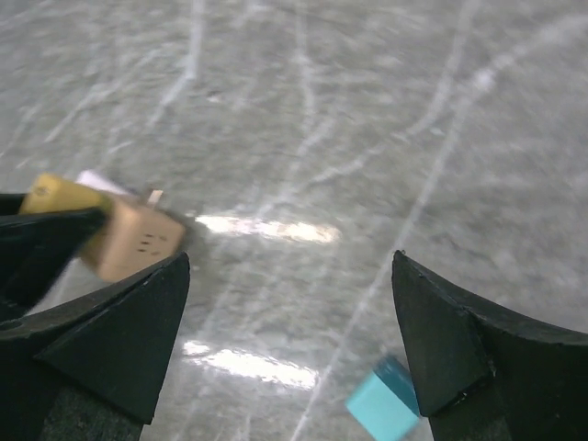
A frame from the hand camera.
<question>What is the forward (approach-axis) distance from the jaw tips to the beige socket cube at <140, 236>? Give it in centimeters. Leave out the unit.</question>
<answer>8.3</answer>
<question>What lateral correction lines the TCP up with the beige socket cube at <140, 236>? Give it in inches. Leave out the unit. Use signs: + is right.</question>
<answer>-4.7</answer>
